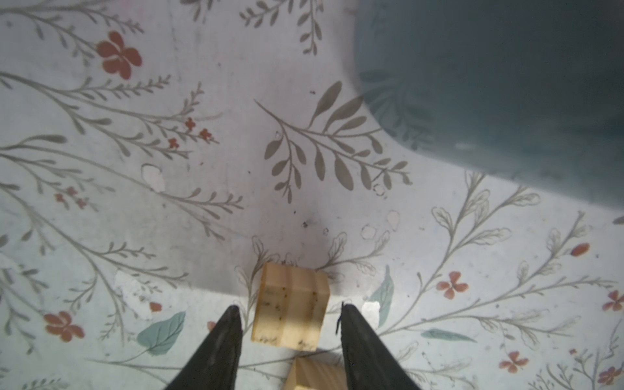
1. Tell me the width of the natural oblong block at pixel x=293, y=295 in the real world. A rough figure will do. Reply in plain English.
It measures about 29 mm.
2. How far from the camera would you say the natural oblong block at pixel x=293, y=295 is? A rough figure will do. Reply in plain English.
Close to 90 mm.
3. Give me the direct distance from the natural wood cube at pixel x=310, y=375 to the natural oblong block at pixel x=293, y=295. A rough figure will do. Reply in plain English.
Just about 51 mm.
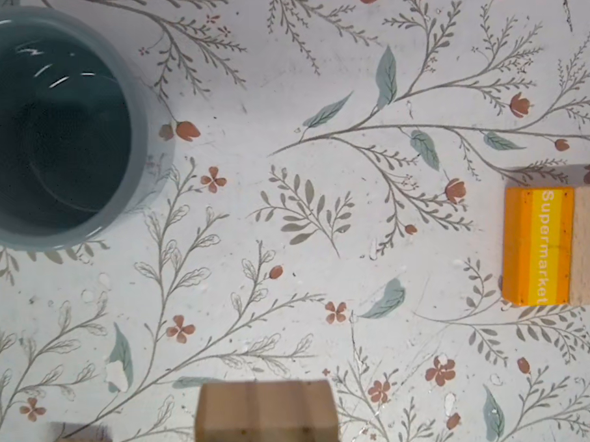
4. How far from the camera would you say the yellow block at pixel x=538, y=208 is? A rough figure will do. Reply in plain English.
Close to 225 mm.
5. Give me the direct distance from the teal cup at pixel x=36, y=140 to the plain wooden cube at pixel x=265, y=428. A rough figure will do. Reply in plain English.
Just about 182 mm.
